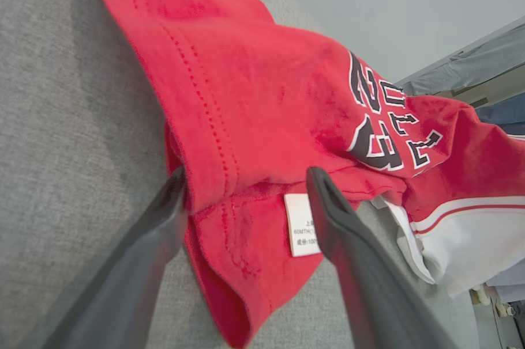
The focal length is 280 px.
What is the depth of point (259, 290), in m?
0.113
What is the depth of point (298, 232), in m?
0.137
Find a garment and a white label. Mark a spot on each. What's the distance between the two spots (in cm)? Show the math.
Garment: pixel (279, 107), depth: about 13.2 cm
White label: pixel (302, 236), depth: about 13.8 cm
Offset in the image plane: about 6.3 cm
Depth offset = 13.8 - 13.2 = 0.6 cm
Distance = sqrt(offset in the image plane^2 + depth offset^2) = sqrt(6.3^2 + 0.6^2) = 6.3 cm
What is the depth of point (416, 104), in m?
0.277
